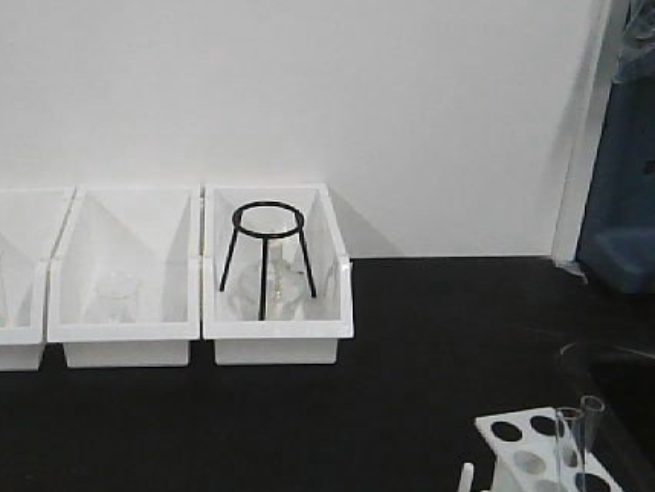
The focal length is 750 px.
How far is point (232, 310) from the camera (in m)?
0.897
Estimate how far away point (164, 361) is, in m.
0.796
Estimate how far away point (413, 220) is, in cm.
97.1
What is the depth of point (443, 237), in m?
0.988
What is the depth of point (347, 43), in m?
0.879
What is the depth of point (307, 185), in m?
0.947
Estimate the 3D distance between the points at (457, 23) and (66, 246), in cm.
51.6
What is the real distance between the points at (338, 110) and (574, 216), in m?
0.345
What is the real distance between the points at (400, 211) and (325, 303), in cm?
16.7
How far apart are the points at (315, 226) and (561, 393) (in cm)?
33.6
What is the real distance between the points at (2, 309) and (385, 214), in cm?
48.9
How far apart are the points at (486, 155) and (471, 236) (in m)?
0.116
